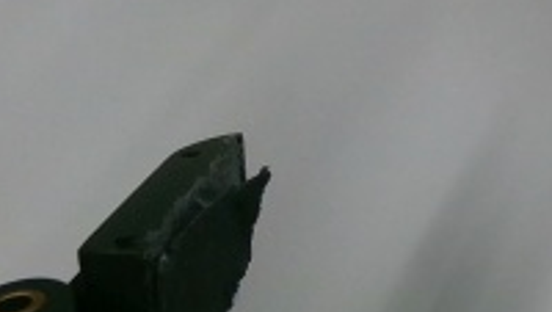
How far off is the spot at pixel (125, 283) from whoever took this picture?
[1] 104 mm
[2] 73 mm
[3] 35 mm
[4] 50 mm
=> 2
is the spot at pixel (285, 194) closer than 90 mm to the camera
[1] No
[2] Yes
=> 1
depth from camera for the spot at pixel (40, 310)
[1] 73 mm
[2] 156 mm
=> 1
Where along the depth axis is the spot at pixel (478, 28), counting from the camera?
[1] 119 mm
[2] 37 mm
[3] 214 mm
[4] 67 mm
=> 3
